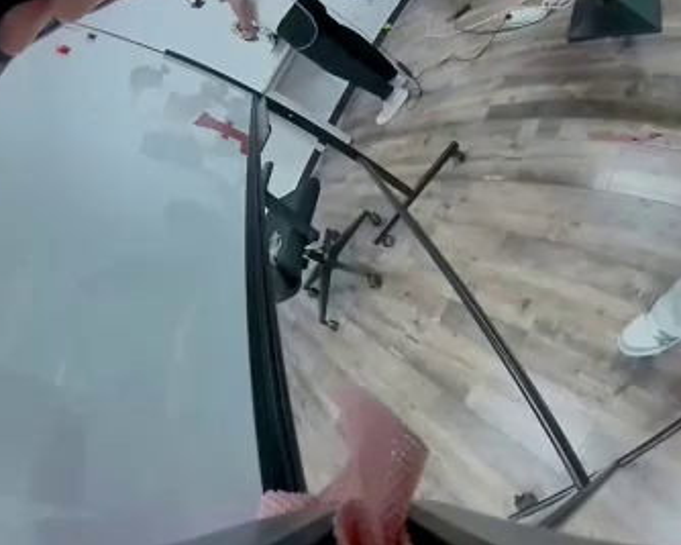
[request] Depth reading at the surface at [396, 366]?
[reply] Close to 118.4 cm.
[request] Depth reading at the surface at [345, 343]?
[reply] Close to 151.9 cm.
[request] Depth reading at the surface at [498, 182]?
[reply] Close to 109.9 cm.
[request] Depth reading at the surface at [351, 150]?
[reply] Close to 118.2 cm.
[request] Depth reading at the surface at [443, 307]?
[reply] Close to 110.4 cm.
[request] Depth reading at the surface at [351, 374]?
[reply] Close to 139.9 cm.
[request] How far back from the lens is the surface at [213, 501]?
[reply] I'd say 8.9 cm.
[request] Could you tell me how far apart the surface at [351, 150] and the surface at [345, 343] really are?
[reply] Straight line: 89.4 cm.
